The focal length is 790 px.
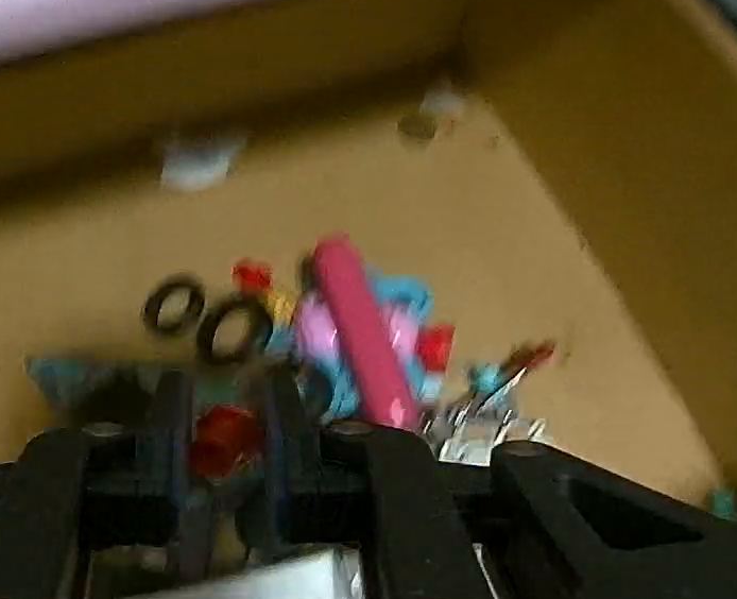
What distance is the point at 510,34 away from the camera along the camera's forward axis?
37.6 centimetres

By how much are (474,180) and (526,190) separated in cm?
2.8

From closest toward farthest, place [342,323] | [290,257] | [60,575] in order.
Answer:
1. [60,575]
2. [342,323]
3. [290,257]

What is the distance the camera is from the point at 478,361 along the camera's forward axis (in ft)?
1.134

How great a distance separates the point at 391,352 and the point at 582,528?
0.225 metres

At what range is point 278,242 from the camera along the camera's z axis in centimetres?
36.1

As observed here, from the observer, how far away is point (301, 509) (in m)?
0.098

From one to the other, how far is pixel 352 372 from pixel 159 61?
0.534 feet

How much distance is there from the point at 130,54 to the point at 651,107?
0.224 meters

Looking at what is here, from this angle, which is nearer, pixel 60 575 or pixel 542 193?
pixel 60 575

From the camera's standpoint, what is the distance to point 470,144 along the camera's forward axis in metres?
0.406

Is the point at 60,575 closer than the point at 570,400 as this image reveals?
Yes

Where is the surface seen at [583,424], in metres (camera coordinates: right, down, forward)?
(0.095, 0.056, 0.339)

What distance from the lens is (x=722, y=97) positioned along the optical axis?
0.269 m

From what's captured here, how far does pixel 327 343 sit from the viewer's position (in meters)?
0.310

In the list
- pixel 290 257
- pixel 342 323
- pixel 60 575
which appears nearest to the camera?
pixel 60 575

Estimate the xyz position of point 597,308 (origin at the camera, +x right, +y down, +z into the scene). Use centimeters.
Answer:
(10.9, 0.6, 36.8)

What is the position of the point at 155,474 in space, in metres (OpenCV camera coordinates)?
(-0.026, 0.022, 0.096)

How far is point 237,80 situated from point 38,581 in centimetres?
33.5

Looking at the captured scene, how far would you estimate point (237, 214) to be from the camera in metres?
0.367

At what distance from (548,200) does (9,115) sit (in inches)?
10.36

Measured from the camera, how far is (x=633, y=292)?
0.361m
